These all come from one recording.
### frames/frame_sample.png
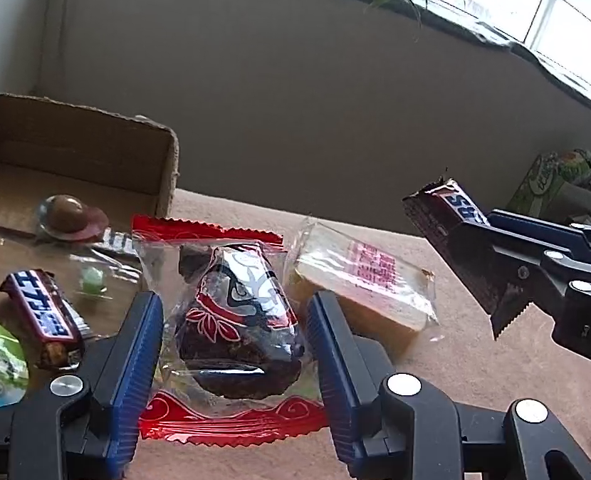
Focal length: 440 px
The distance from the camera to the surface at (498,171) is 38.4 inches.
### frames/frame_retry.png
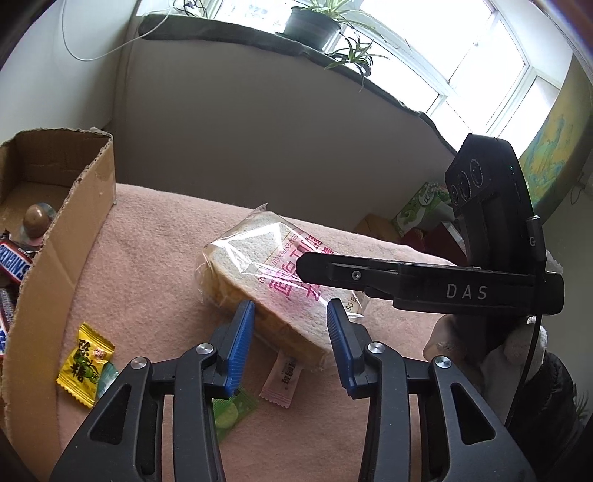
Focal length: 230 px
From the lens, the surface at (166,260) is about 6.1 inches away.
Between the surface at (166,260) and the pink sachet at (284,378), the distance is 4.8 inches.
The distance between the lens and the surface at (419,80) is 41.9 inches.
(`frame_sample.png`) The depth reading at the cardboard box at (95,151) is 12.3 inches.
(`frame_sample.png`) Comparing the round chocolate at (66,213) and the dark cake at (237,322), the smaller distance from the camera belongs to the dark cake.
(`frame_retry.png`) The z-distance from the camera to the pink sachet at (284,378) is 5.4 inches.
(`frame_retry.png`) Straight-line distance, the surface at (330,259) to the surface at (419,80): 67.1 inches.
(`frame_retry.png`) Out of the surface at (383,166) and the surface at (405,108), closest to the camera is the surface at (405,108).
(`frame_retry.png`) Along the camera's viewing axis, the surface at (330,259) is 5.0 inches out.
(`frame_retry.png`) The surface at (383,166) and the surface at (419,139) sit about 6.6 inches from each other.
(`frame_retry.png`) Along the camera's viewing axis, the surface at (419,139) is 24.8 inches out.
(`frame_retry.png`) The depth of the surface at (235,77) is 17.0 inches.
